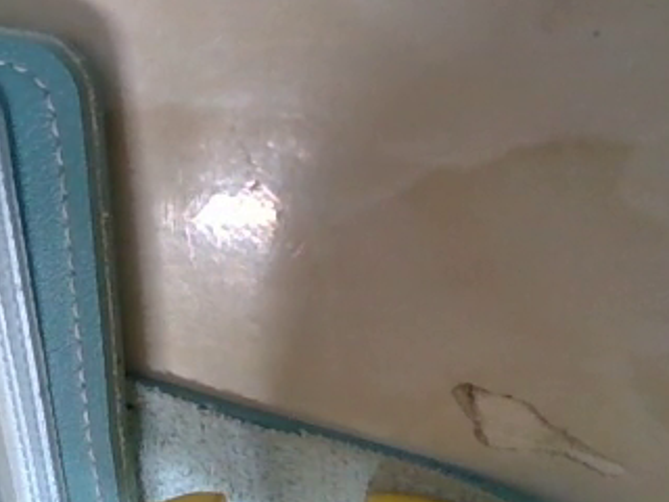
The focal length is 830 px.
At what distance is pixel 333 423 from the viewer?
0.296 ft

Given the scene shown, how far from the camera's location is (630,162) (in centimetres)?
6.5

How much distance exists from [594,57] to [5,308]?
0.208 ft

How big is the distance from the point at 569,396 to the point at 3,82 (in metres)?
0.061

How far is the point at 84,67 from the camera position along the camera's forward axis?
7.9 centimetres

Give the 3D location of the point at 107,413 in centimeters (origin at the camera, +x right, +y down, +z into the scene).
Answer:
(-2.6, 1.9, 9.4)

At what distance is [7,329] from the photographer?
88 mm

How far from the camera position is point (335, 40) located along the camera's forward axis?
0.069m

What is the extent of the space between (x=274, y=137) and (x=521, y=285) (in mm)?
26

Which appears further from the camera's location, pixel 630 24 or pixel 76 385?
pixel 76 385

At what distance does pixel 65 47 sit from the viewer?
0.257 ft

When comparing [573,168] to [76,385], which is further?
[76,385]

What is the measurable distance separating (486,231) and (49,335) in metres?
0.049

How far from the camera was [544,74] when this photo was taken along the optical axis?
6.4 centimetres

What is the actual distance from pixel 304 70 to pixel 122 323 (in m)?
0.040

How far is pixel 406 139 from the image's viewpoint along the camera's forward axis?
0.232 ft

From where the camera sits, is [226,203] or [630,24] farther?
[226,203]

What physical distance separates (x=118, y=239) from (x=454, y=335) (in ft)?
0.123

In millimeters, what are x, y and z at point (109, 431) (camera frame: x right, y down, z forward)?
(-26, 21, 95)

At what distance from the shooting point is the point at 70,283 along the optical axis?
8.6 cm

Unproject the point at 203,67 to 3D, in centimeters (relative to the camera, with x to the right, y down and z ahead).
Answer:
(-1.2, -1.7, 7.4)
